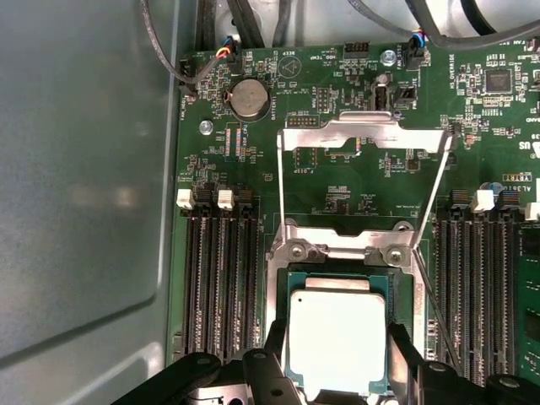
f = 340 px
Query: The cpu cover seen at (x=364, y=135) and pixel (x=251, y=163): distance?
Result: 70 mm
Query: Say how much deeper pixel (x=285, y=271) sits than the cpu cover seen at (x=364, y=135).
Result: 47 mm
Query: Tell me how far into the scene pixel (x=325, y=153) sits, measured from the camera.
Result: 170 mm
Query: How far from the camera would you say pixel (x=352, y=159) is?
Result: 168 mm
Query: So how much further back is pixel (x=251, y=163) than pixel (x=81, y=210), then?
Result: 61 mm
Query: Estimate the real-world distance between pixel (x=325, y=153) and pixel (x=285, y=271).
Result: 62 mm
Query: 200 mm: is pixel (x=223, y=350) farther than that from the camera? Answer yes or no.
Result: no
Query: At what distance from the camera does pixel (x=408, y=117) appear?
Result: 165 mm
